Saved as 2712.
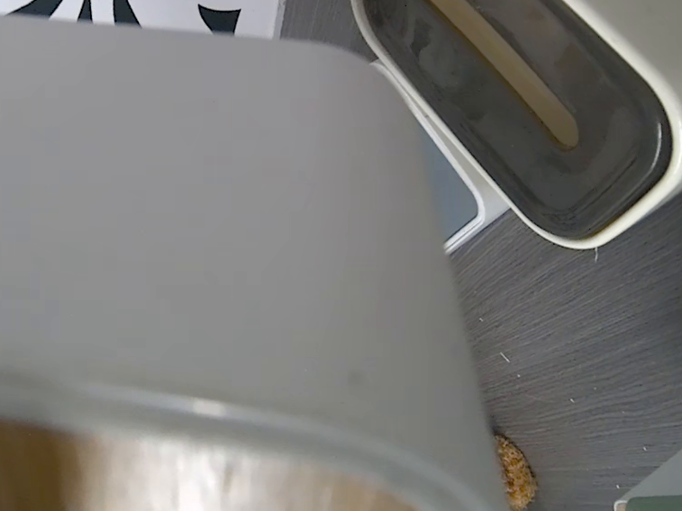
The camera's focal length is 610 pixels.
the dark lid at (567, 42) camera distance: 10.6in
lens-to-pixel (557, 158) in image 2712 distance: 12.2in
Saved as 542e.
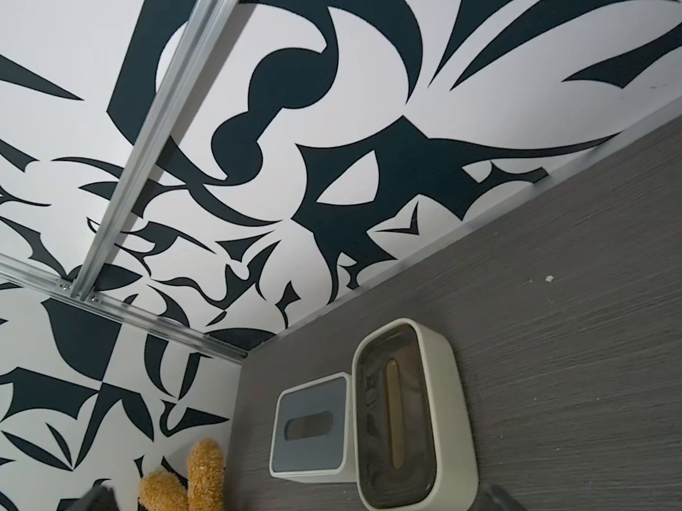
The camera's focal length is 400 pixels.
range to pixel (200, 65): 16.2in
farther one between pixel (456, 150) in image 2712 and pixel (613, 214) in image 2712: Pixel (456, 150) in image 2712
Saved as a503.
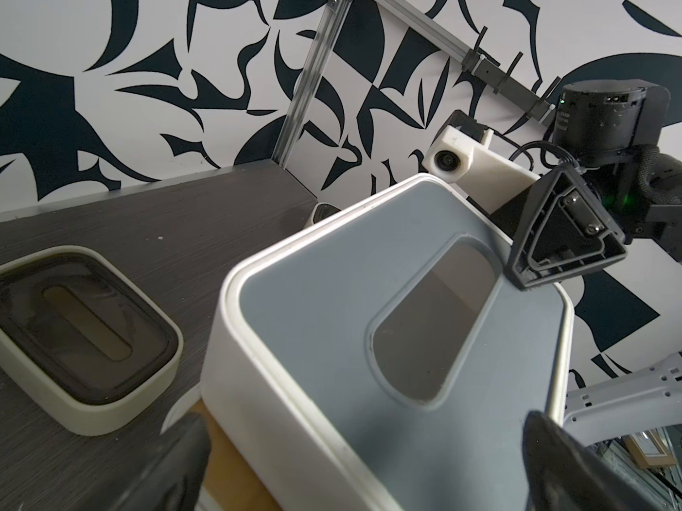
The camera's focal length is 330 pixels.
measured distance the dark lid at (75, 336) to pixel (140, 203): 12.1in
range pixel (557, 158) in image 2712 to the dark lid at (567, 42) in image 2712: 2.3in
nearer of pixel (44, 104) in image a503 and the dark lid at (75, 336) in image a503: The dark lid at (75, 336) in image a503
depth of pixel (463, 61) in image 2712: 13.0in
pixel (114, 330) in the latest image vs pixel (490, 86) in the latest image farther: Pixel (490, 86) in the latest image
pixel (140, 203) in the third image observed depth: 23.7in
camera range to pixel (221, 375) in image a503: 4.5in
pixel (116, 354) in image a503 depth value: 14.2in
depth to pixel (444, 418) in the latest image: 5.0in
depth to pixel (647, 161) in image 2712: 10.6in
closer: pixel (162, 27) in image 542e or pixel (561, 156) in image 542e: Pixel (162, 27) in image 542e
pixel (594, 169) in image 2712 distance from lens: 11.6in
